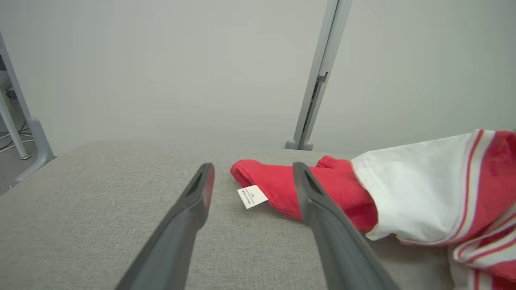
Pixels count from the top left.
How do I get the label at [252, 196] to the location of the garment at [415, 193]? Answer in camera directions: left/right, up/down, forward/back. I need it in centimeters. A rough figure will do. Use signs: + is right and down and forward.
[16, -2, -5]
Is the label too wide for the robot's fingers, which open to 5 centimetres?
no
